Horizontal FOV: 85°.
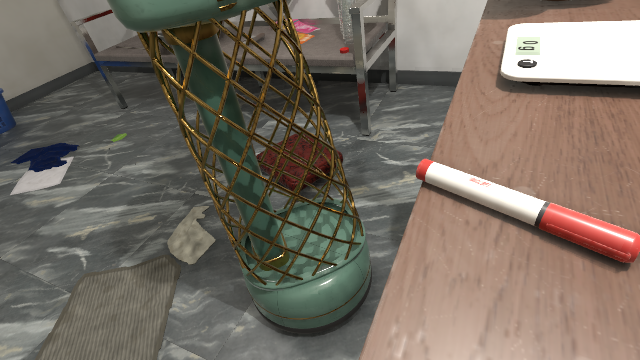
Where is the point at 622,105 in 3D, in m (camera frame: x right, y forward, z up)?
(0.273, 0.315, 0.067)

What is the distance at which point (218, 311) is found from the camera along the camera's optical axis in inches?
44.79

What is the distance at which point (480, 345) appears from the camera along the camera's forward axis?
0.17 meters

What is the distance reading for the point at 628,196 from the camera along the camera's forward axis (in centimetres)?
23.4

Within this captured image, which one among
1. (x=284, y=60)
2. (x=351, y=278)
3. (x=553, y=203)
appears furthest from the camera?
(x=284, y=60)

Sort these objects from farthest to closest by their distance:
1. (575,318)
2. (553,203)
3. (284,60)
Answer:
(284,60) → (553,203) → (575,318)

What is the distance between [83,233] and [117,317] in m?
0.57

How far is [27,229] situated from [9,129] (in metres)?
1.53

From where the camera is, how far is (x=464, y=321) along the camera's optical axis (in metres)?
0.18

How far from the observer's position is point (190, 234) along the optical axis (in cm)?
141.5

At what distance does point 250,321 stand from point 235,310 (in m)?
0.07

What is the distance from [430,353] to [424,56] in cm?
214.1

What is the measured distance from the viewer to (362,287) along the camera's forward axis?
3.344ft

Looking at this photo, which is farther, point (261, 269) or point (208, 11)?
point (261, 269)

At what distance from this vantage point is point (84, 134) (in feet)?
7.78

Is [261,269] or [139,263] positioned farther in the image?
[139,263]

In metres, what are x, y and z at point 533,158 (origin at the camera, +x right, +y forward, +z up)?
(0.170, 0.278, 0.017)

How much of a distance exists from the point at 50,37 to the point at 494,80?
3.95 m

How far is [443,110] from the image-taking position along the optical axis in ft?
6.24

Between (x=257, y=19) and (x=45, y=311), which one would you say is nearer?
(x=45, y=311)

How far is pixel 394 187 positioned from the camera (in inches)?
58.11

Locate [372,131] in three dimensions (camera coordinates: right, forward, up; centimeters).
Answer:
(27.8, 184.5, 25.6)

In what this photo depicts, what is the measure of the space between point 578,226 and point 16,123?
359.3 centimetres
